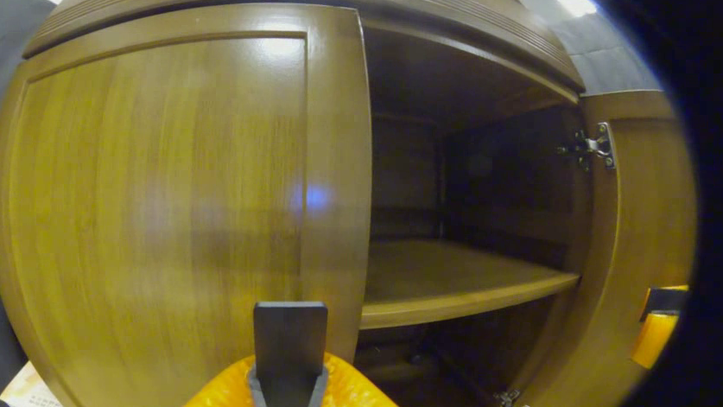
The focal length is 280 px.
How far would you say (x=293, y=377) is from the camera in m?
0.10

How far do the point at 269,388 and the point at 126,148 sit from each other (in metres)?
0.16

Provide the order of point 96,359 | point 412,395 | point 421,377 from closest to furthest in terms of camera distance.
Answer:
point 96,359, point 412,395, point 421,377

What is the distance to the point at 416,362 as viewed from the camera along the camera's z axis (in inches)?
19.20

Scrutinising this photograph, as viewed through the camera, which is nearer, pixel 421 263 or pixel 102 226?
pixel 102 226

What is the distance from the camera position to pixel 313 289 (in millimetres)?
132

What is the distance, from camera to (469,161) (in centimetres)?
47.2

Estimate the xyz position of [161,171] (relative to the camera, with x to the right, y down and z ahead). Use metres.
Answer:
(-0.099, -0.021, 0.112)

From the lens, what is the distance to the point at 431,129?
0.55 meters

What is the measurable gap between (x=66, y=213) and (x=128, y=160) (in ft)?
0.20

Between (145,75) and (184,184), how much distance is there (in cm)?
8.2

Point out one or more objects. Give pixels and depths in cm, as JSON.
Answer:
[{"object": "handle", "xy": [289, 348], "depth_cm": 10.0}]

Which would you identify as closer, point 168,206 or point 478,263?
point 168,206

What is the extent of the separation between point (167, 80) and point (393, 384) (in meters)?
0.58

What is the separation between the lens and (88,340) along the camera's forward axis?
9.4cm

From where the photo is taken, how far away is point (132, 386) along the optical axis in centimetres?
10.3

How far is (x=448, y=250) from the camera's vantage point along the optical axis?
42.4 cm

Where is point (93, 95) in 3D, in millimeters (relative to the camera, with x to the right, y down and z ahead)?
(-151, -82, 94)
